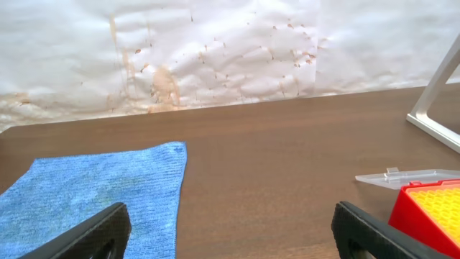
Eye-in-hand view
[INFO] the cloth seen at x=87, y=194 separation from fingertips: 353 millimetres
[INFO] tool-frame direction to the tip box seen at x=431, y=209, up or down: down
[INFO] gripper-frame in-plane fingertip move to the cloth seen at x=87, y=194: left 231 millimetres, down 180 millimetres
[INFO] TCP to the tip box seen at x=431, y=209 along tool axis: 112 millimetres
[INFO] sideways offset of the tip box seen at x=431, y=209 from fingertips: right 198 millimetres
